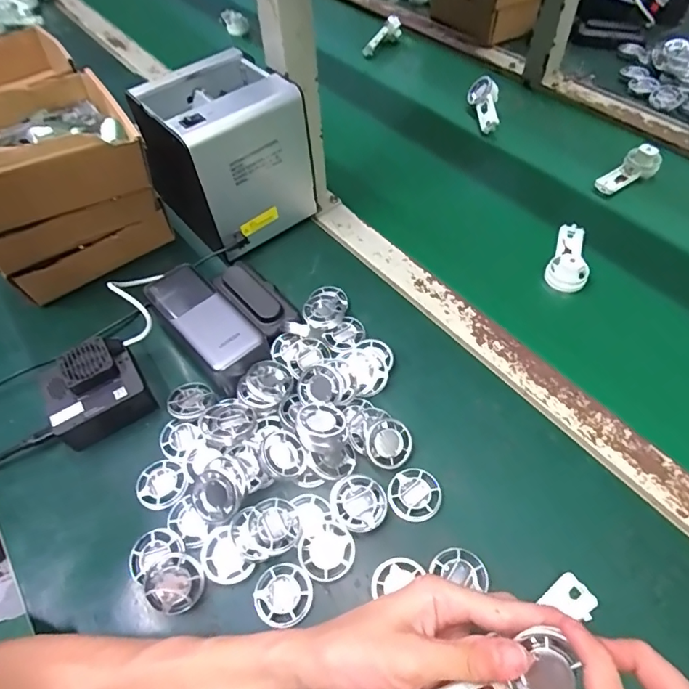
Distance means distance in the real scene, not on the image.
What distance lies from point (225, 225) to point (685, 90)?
649mm

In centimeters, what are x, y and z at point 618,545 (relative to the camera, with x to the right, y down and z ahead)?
(19.5, 14.4, 34.0)

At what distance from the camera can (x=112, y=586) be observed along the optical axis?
339 millimetres

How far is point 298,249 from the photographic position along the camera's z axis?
54.1 centimetres

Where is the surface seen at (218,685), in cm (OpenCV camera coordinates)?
(-6.8, 18.5, 25.5)

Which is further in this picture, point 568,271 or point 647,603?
point 568,271

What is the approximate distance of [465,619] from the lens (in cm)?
24.8

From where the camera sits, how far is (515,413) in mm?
405

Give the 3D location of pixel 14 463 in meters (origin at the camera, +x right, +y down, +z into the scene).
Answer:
(-0.274, 0.099, 0.396)

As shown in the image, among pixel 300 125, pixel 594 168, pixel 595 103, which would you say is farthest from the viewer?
pixel 595 103

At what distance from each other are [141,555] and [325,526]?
0.133 m

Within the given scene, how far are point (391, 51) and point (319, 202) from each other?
0.427m

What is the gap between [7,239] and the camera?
0.426m

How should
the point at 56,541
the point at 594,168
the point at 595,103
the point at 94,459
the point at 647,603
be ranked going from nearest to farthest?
1. the point at 647,603
2. the point at 56,541
3. the point at 94,459
4. the point at 594,168
5. the point at 595,103

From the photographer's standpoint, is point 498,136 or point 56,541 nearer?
point 56,541

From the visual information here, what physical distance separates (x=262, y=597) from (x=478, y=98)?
0.683 meters

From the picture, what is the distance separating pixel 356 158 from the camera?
1.909 ft

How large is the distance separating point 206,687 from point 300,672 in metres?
0.057

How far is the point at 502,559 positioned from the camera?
0.337 metres

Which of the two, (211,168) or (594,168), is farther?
(594,168)

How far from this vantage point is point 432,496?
14.26 inches

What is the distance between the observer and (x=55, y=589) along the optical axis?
343 millimetres
